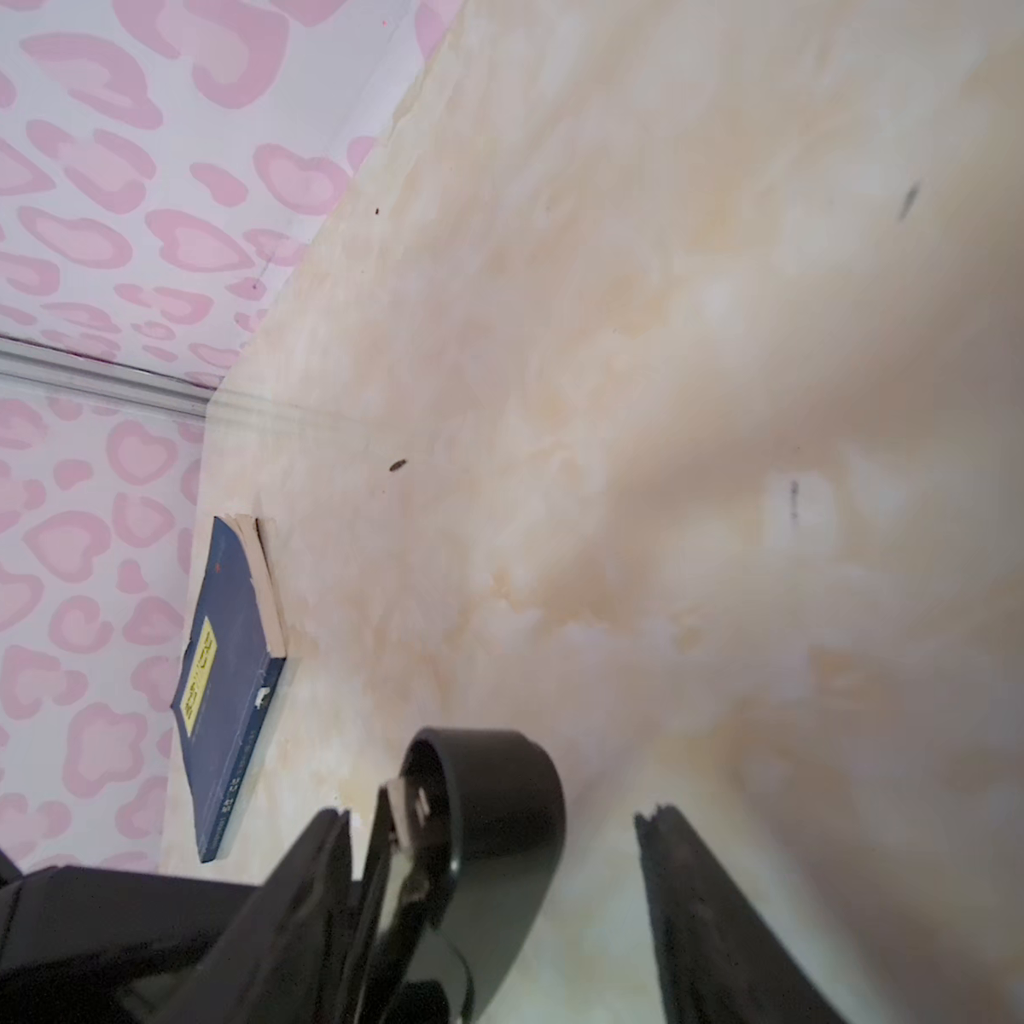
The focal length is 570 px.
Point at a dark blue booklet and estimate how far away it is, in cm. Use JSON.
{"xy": [237, 642], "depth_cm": 36.8}
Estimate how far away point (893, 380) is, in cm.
9.1
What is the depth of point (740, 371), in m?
0.114
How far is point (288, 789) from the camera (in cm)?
29.4
